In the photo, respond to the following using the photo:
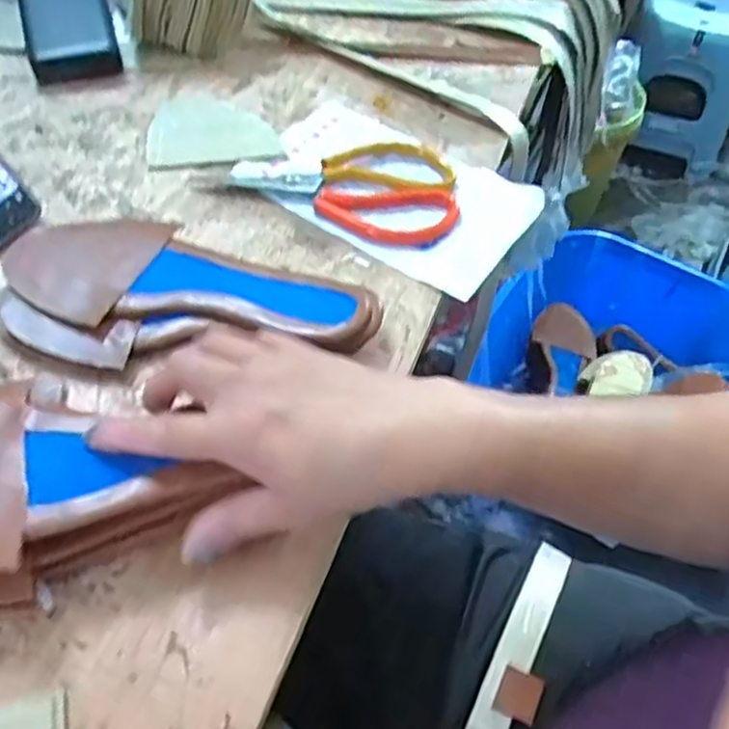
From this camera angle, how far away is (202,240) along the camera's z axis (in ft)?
1.607

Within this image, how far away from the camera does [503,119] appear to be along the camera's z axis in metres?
0.589

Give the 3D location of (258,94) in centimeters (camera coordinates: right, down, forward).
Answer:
(-9.0, -23.1, 59.9)

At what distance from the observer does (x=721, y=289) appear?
1.228 m

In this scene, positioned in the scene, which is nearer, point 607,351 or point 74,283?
point 74,283

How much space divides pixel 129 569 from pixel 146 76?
17.30 inches

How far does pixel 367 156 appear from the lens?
1.783 ft

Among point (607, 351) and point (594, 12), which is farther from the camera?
point (607, 351)

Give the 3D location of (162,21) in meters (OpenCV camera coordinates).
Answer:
(-0.175, -0.296, 0.605)

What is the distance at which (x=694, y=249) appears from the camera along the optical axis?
60.28 inches

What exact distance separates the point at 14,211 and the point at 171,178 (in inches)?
4.37

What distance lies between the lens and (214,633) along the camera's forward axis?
32.9 cm

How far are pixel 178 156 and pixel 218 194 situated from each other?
55 mm

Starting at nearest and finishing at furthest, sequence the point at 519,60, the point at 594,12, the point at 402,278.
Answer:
the point at 402,278, the point at 519,60, the point at 594,12

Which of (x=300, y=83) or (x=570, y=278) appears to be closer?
(x=300, y=83)

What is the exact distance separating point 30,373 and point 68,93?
0.989ft

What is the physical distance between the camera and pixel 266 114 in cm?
58.0

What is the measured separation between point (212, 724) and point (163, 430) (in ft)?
0.428

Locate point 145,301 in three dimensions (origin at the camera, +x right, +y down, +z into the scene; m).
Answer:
(-0.134, -0.039, 0.428)

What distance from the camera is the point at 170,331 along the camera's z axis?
1.369ft

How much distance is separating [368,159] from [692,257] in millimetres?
1225

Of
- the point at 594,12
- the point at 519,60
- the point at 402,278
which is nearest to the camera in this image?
the point at 402,278

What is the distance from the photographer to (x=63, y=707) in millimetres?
303
